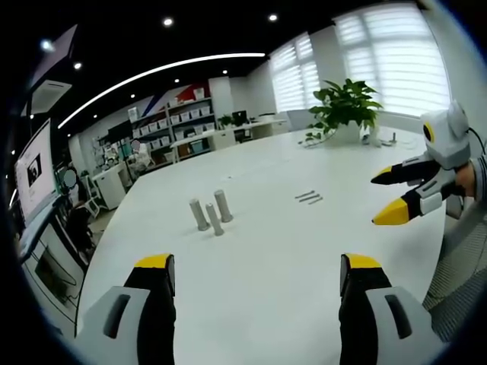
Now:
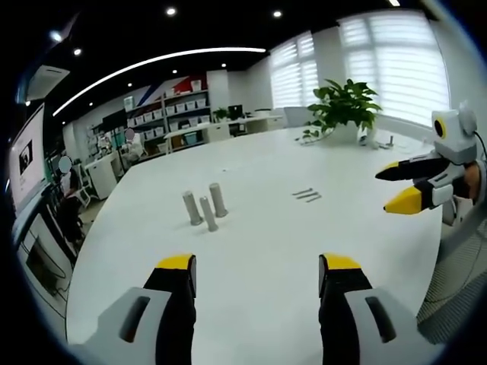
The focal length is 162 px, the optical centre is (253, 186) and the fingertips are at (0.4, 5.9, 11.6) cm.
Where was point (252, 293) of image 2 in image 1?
[256, 293]
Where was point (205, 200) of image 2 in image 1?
[210, 206]
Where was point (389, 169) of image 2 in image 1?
[382, 174]
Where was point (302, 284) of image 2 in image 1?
[307, 285]
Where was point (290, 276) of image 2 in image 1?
[294, 278]
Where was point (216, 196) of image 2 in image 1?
[221, 202]
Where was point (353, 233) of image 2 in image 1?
[355, 233]
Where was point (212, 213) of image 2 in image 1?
[218, 218]
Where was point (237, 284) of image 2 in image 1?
[241, 284]
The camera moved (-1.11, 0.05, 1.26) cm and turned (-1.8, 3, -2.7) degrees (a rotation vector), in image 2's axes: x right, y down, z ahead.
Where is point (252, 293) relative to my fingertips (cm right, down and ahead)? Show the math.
Same point in image 1: (256, 293)
Lens distortion: too large to triangulate
Estimated depth ≈ 16.1 cm
Right of the camera ≈ -0.2 cm
Down from the camera ≈ 12.7 cm
From the fingertips = (right, down, depth) - fingertips = (-0.2, 12.7, 16.1) - (0.4, 5.9, 11.6) = (-0.6, 6.8, 4.5) cm
Would the fingertips close on that exact spot? no
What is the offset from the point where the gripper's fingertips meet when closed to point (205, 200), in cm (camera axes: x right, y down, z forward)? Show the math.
Same point in image 1: (210, 206)
Lens distortion: small
Corrected for the turn = (210, 206) rotated by (1.8, -3, 2.7) degrees = (200, 199)
Parallax in x = 200 - 205 = -5 px, too small to triangulate
Estimated depth ≈ 25.4 cm
Right of the camera ≈ -7.9 cm
Down from the camera ≈ 2.3 cm
From the fingertips = (right, down, depth) - fingertips = (-7.9, 2.3, 25.4) - (0.4, 5.9, 11.6) = (-8.3, -3.6, 13.8) cm
Would the fingertips close on that exact spot? no
